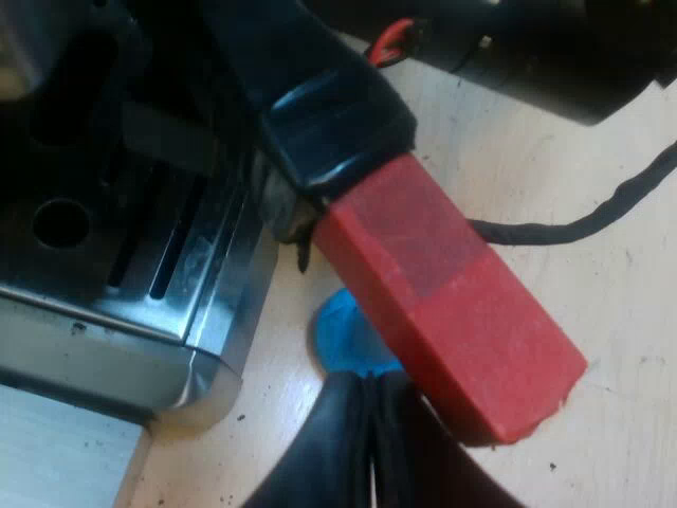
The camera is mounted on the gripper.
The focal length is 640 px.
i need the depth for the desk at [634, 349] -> About 33.4 centimetres from the camera.
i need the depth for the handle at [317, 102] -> About 11.5 centimetres from the camera.
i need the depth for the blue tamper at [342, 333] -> About 28.2 centimetres from the camera.
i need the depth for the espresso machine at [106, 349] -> About 22.4 centimetres from the camera.
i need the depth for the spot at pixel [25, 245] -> About 22.7 centimetres from the camera.
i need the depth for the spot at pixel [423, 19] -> About 16.9 centimetres from the camera.
